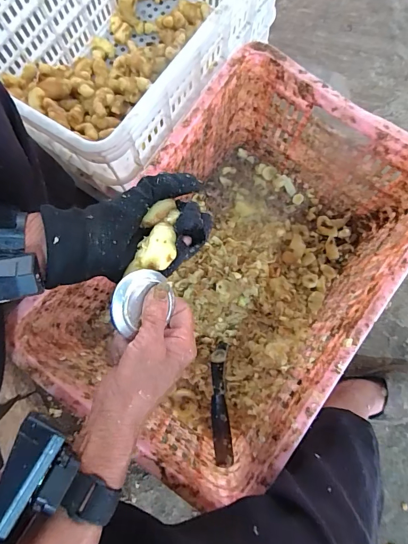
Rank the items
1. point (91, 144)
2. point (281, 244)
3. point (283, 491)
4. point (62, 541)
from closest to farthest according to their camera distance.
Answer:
1. point (62, 541)
2. point (283, 491)
3. point (91, 144)
4. point (281, 244)

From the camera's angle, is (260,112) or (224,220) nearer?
(260,112)

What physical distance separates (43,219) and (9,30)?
517 mm

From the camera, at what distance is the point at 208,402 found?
23.57 inches

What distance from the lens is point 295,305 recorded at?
0.635 m

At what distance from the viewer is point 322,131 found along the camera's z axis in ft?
1.792

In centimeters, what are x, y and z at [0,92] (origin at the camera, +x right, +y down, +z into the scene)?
(-18.7, -16.6, 33.3)

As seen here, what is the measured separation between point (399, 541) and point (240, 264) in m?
0.552

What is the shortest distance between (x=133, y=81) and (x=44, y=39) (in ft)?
0.636

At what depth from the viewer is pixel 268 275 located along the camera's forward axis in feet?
2.133

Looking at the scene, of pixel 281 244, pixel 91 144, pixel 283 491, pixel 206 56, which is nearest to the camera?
pixel 283 491

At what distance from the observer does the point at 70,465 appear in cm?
25.9

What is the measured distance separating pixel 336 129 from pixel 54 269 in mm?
438

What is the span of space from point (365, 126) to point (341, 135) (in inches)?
1.89

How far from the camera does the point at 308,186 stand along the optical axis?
2.351 ft

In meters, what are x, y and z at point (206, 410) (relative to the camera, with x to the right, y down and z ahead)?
(0.004, 0.226, 0.603)

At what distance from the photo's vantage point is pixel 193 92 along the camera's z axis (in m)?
0.600

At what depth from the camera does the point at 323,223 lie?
0.706 m

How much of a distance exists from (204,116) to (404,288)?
20.07 inches

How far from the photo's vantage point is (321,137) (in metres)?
0.561

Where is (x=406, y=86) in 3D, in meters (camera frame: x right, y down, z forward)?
(0.449, -0.413, 0.786)

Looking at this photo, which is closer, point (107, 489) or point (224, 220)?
point (107, 489)
